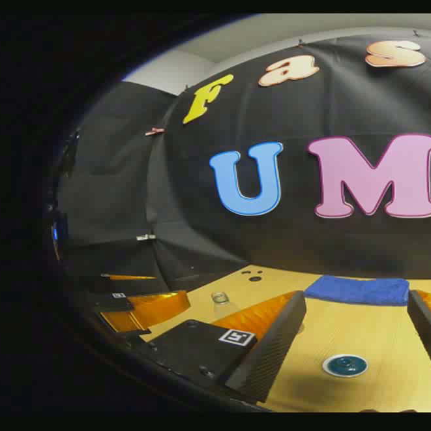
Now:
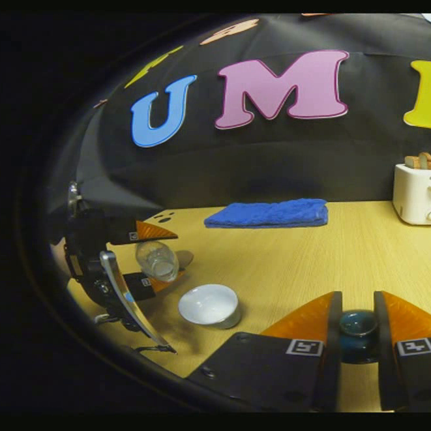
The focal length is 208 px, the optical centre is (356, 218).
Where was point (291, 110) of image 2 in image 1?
[388, 208]
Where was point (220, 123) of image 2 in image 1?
[320, 211]
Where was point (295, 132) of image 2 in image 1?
[387, 222]
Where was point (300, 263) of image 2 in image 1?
[394, 343]
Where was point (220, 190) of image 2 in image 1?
[312, 260]
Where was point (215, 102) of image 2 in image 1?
[308, 180]
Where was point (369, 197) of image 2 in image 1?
out of view
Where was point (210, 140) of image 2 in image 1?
[304, 216]
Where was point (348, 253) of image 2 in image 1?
hidden
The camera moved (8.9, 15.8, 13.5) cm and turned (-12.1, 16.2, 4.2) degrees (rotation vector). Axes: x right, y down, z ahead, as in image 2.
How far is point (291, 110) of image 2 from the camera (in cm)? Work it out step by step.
In image 1: (388, 208)
Lens distortion: too large to triangulate
Estimated depth ≈ 50.5 cm
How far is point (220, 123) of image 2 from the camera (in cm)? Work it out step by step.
In image 1: (320, 211)
Lens distortion: too large to triangulate
Estimated depth ≈ 47.3 cm
